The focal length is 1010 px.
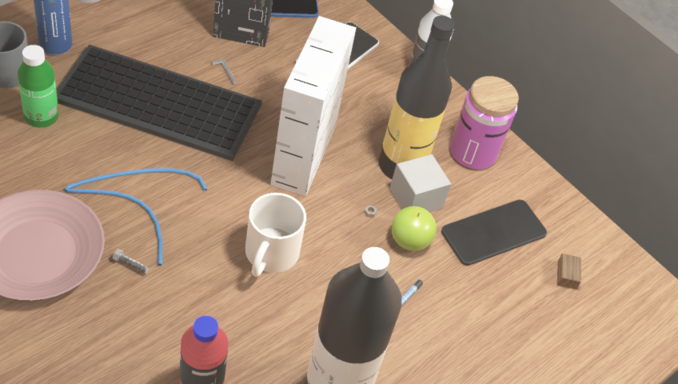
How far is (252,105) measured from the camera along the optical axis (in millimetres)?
1620

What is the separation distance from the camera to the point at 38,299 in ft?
4.49

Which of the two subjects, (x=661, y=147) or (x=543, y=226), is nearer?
(x=543, y=226)

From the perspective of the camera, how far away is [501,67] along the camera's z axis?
6.348 ft

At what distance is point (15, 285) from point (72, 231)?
11.4 centimetres

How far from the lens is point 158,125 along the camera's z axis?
61.69 inches

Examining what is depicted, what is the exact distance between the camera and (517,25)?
1.85 m

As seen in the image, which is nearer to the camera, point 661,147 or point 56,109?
point 56,109

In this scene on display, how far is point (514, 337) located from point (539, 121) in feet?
1.98

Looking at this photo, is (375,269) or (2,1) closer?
(375,269)

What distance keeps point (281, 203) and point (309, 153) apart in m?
0.09

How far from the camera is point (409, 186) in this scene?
1.51 m

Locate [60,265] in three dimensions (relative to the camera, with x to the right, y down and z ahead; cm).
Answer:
(-38.5, 10.1, 140.2)

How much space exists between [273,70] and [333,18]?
0.573 feet

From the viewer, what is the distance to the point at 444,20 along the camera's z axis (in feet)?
4.53

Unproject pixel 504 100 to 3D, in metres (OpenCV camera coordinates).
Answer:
(0.250, -0.138, 1.531)

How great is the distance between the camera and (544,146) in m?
1.94
